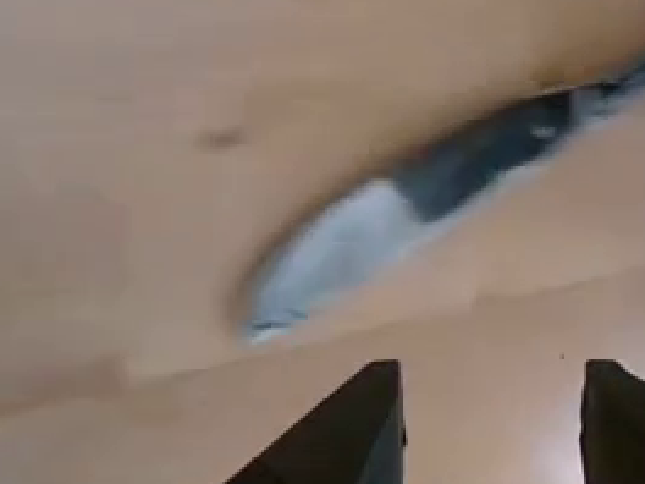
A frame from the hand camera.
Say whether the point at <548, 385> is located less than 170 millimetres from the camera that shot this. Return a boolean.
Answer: False
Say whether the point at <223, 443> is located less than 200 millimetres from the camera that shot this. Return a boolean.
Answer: True
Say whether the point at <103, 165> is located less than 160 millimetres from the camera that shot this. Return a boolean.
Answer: True
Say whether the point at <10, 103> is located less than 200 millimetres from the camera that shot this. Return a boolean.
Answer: True
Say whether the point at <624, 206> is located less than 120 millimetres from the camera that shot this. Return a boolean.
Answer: False
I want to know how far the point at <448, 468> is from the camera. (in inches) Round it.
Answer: The camera is 8 inches from the point at <448, 468>.
